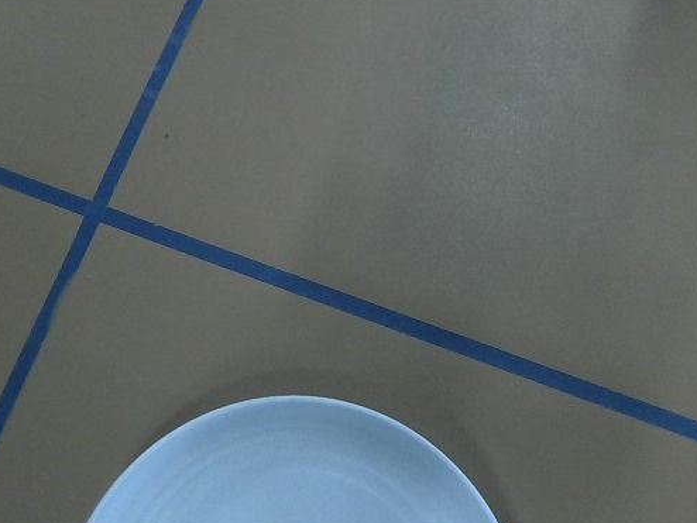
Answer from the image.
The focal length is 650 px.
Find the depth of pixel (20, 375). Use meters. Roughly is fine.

0.37 meters

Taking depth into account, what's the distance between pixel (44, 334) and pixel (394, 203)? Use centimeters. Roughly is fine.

21 centimeters

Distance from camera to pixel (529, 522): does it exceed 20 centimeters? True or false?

True

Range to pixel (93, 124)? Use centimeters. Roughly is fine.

39 centimeters

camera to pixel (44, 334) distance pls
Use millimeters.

372 millimeters

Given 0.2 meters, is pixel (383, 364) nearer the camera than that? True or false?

False

